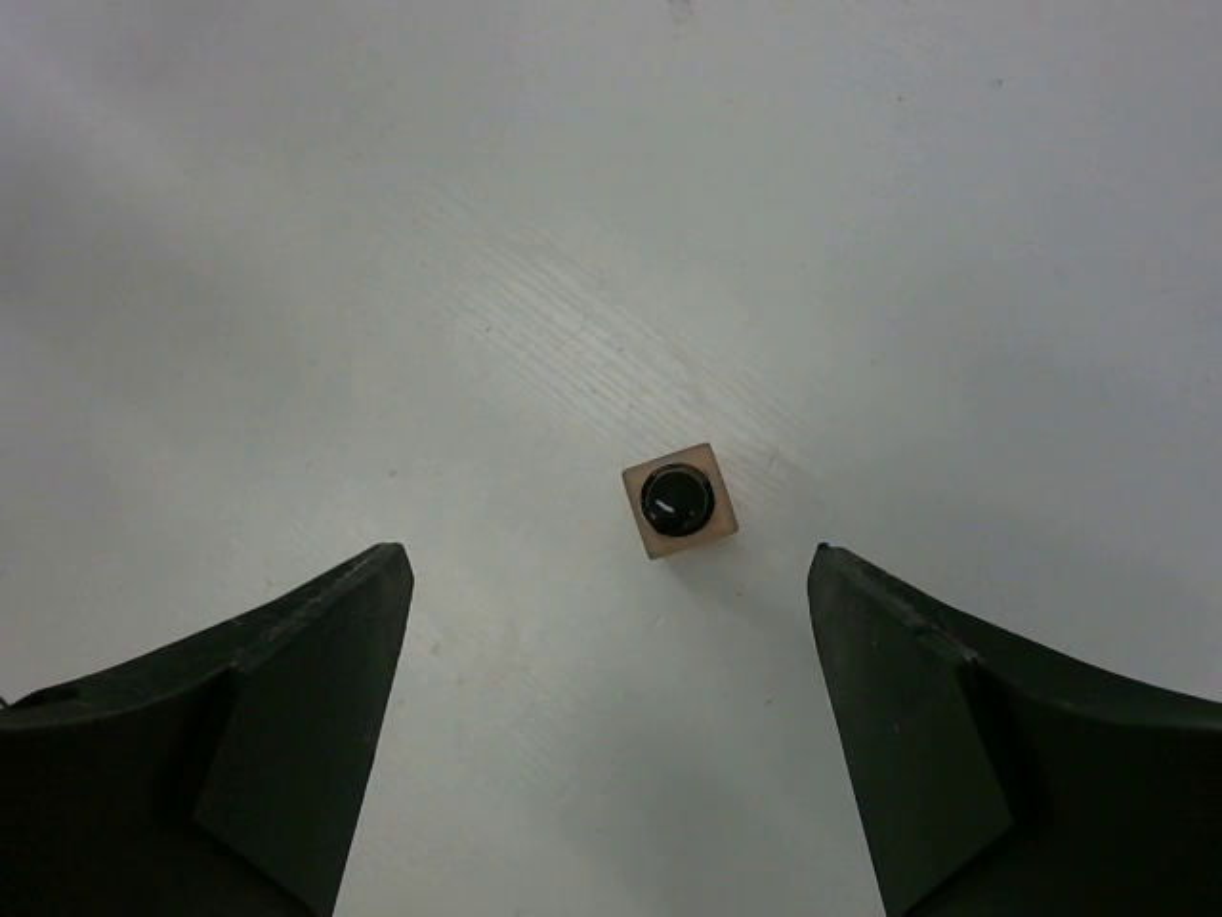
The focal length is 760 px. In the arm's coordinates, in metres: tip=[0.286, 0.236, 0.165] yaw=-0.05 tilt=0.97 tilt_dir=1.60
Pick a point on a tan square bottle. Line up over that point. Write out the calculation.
Tan square bottle: at (676, 505)
Going straight down, the gripper lands at: (653, 549)
Error right in the picture ≈ 0.012 m
Error up in the picture ≈ 0.015 m
Picture right, in the arm's axes = (cos(yaw), sin(yaw)) = (cos(-0.05), sin(-0.05)) = (0.999, -0.050)
Picture up, in the arm's axes = (-sin(yaw), cos(yaw)) = (0.050, 0.999)
Move = error right × picture right + error up × picture up = 0.012 × (0.999, -0.050) + 0.015 × (0.050, 0.999) = (0.013, 0.014) m
New position = tip + move = (0.286, 0.236) + (0.013, 0.014) = (0.299, 0.250) m
Distance to move = √(0.013² + 0.014²) = 0.019 m
Lined up to begin with (within 0.02 m)? 0.019 < 0.02, so yes
